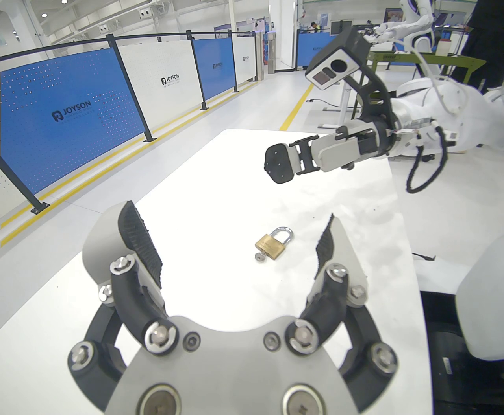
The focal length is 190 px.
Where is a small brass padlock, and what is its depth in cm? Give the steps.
Location: (270, 246)
Edges: (264, 235), (281, 252)
Apparent span = sqrt((281 - 264)**2 + (252 - 235)**2) = 24 px
Real span ~ 4.3 cm
Distance from the camera = focal length * real span / apparent span = 190 * 4.3 / 24 = 34.0 cm
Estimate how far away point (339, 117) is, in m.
2.507
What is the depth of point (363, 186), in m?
0.442
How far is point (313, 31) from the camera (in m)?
4.395
